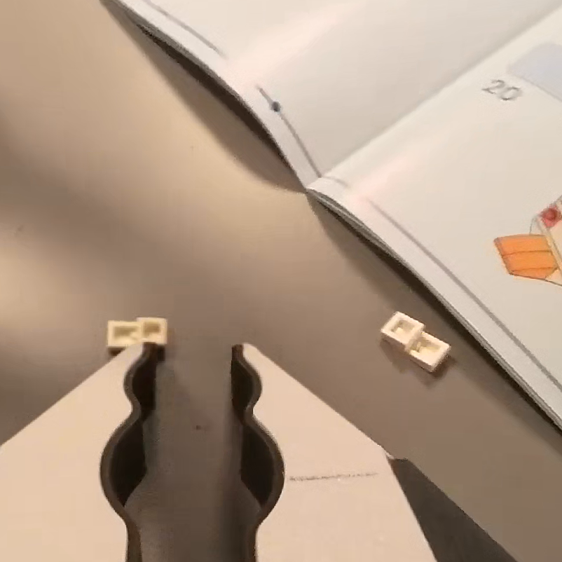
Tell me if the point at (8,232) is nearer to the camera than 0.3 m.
yes
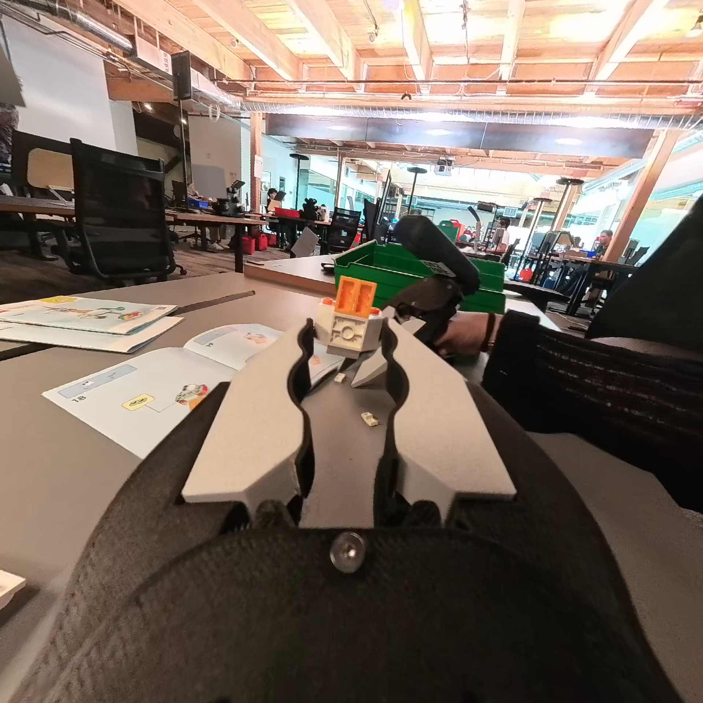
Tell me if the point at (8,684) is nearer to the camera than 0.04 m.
no
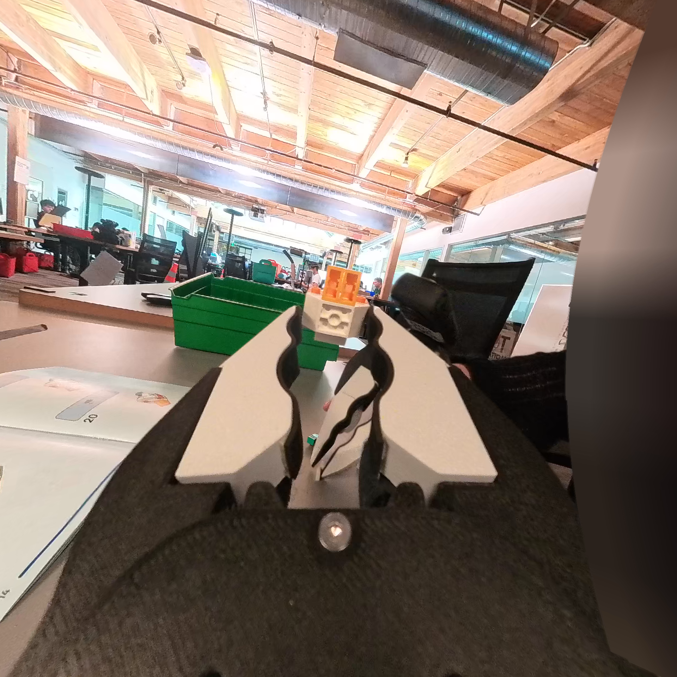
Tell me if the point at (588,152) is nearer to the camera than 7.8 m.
yes
